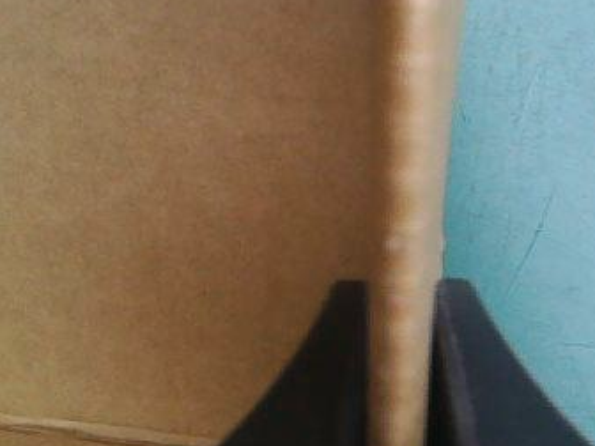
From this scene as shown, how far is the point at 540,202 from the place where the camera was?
1.122ft

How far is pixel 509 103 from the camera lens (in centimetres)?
34.5

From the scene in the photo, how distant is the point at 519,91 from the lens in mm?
345

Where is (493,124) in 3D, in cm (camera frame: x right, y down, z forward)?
(7.9, -3.9, 34.6)

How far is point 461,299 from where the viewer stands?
114mm

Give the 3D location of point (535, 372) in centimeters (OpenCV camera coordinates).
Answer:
(9.2, 5.8, 34.0)

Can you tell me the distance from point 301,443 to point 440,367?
21 millimetres

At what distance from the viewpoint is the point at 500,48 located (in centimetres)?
34.6

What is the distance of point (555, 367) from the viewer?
0.339 metres

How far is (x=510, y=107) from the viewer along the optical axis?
34.5 centimetres

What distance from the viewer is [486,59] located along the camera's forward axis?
347mm

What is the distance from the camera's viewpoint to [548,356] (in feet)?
1.115

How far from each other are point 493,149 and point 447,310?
0.815 ft

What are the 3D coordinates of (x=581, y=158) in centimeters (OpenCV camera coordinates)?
(11.3, -2.5, 34.0)
